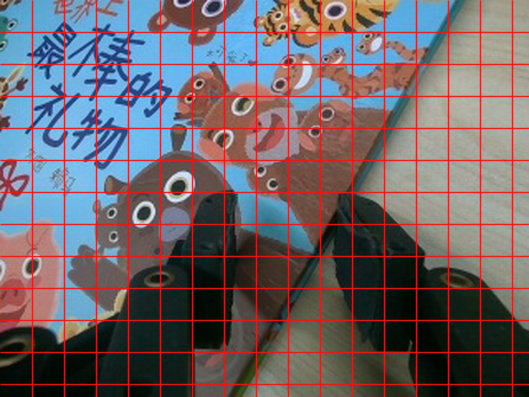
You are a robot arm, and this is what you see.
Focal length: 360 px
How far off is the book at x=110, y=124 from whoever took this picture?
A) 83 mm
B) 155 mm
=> B
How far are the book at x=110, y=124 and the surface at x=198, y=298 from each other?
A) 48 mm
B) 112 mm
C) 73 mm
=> B
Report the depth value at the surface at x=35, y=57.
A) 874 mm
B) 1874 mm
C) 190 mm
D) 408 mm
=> C
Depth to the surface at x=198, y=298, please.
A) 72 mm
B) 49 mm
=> A
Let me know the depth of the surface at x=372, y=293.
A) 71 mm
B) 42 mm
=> A
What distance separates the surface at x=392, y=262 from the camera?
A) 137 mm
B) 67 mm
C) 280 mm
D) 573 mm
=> B
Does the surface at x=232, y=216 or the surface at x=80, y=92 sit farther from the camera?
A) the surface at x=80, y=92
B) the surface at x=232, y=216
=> A
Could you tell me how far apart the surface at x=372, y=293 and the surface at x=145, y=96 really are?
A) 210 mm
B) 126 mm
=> B
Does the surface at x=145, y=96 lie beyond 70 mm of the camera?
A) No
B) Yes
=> B
